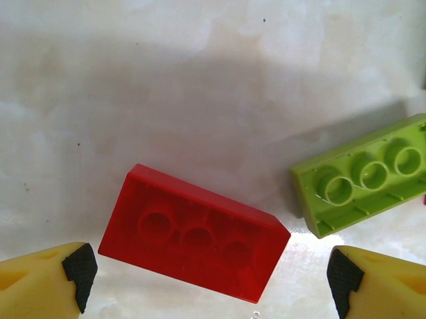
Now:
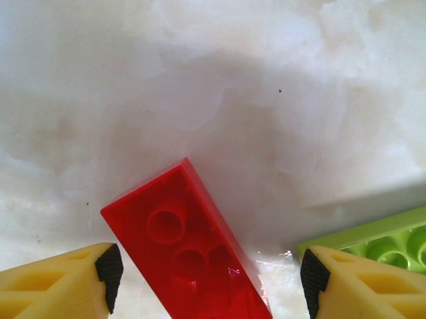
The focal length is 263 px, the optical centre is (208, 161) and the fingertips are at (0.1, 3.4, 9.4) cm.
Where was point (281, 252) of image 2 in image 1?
[273, 178]
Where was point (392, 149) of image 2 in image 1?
[365, 74]
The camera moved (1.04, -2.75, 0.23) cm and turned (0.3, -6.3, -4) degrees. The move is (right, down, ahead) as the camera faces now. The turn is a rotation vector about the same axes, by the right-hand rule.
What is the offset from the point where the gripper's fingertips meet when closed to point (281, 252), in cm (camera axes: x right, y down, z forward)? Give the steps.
Match in image 1: (273, 178)
Lens distortion: small
With the camera's turn undone = (273, 178) rotated by (-0.3, 6.3, 4) degrees = (303, 186)
Disparity in y = 186 − 252 = -66 px
Pixels from centre = 186 − 161 = 25 px
Depth = (focal length × move down − pixels from centre × move ahead) ÷ disparity = (263 × (-2.75) − 25 × 0.23) ÷ (-66) = (-723.25 − 5.75) ÷ (-66) = -729 ÷ (-66) = 11.0 cm
Right of the camera = (x − centre x) × depth ÷ focal length = (281 − 208) × 11.0 ÷ 263 = 3.1 cm
Down from the camera = (y − centre y) × depth ÷ focal length = (252 − 161) × 11.0 ÷ 263 = 3.8 cm
Offset = (right, down, depth) − fingertips = (3.1, 3.8, 11.0) − (0.1, 3.4, 9.4) = (3.0, 0.4, 1.6) cm
Between the fingers? maybe
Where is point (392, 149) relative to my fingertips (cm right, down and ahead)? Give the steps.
Match in image 1: (365, 74)
Lens distortion: small
With the camera's turn undone = (365, 74) rotated by (-0.3, 6.3, 4) degrees = (413, 82)
Disparity in y = 82 − 149 = -67 px
Pixels from centre = 82 − 161 = -79 px
Depth = (focal length × move down − pixels from centre × move ahead) ÷ disparity = (263 × (-2.75) − (-79) × 0.23) ÷ (-67) = (-723.25 − (-18.17)) ÷ (-67) = -705.08 ÷ (-67) = 10.5 cm
Right of the camera = (x − centre x) × depth ÷ focal length = (392 − 208) × 10.5 ÷ 263 = 7.3 cm
Down from the camera = (y − centre y) × depth ÷ focal length = (149 − 161) × 10.5 ÷ 263 = -0.5 cm
Offset = (right, down, depth) − fingertips = (7.3, -0.5, 10.5) − (0.1, 3.4, 9.4) = (7.2, -3.9, 1.1) cm
Between the fingers? no
